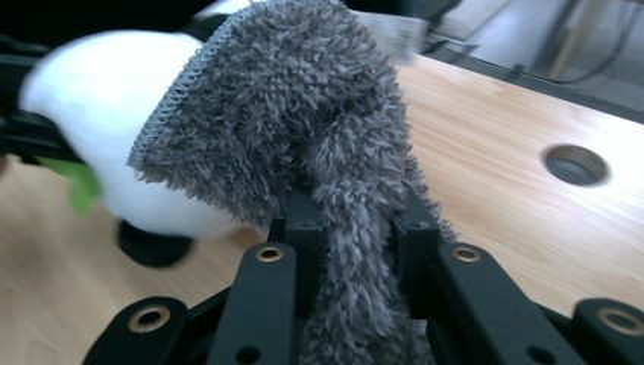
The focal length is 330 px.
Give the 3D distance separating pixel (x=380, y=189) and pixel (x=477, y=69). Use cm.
About 159.6 centimeters, straight-line.
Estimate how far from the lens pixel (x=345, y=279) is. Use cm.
It's roughly 7.6 centimeters from the lens.
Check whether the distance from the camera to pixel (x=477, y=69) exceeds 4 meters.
no
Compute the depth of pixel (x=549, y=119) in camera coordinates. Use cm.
I'd estimate 32.2 centimeters.
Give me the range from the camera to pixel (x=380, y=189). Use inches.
The depth is 3.3 inches.
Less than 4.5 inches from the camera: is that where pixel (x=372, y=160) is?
yes
